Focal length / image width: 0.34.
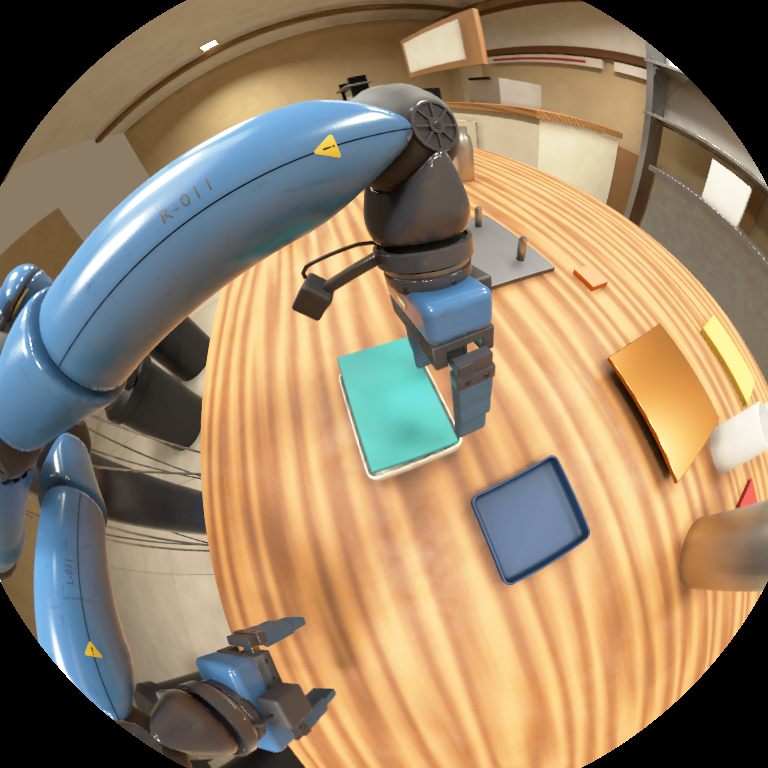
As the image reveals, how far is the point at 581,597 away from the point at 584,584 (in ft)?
0.06

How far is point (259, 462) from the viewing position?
358 millimetres

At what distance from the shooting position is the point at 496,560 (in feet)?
0.72

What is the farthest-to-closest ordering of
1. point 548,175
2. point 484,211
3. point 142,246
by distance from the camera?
1. point 548,175
2. point 484,211
3. point 142,246

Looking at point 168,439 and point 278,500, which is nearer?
point 278,500

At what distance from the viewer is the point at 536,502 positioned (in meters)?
0.25

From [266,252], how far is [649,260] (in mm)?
895

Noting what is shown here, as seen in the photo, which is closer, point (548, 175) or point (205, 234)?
point (205, 234)

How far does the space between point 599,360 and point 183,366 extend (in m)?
2.23

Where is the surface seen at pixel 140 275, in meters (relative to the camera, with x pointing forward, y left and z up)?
(0.062, 0.092, 0.041)

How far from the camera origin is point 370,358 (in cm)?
33.6

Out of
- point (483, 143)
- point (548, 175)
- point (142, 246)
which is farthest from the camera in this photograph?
point (483, 143)

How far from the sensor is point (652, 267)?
0.38 meters

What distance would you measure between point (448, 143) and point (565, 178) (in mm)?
2198

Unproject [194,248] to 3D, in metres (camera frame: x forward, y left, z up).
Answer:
(0.071, 0.072, 0.051)

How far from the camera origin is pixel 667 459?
19.0 centimetres

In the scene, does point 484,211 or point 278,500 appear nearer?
point 278,500

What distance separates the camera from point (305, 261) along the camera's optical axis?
1.989 ft

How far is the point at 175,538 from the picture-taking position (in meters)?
1.07

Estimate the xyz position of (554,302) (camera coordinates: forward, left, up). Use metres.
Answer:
(0.387, -0.310, 0.148)

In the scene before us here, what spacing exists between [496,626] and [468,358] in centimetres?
31.1

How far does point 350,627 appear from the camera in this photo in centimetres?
22.1

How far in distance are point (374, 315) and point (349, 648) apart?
0.52 m
